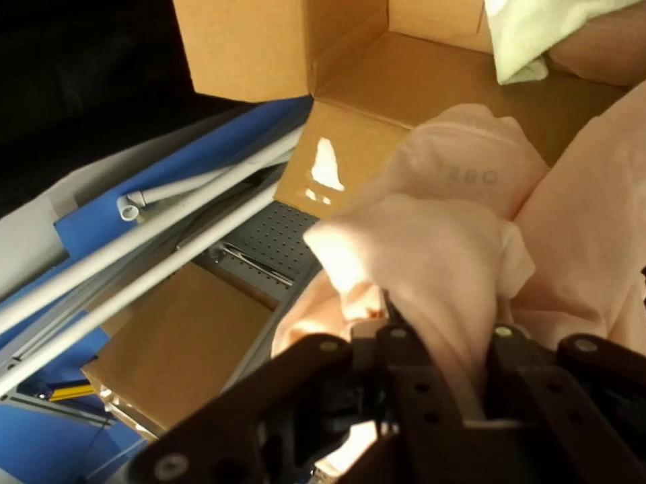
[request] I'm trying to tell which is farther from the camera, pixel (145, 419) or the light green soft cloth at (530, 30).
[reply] Pixel (145, 419).
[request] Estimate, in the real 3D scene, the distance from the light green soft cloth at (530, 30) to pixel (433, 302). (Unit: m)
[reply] Around 0.411 m.
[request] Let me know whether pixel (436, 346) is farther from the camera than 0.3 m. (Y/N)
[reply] N.
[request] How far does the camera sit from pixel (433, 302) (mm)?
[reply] Around 136 mm.
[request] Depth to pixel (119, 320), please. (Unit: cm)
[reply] Around 103.4 cm.
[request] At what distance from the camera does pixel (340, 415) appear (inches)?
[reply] Around 4.7 in.
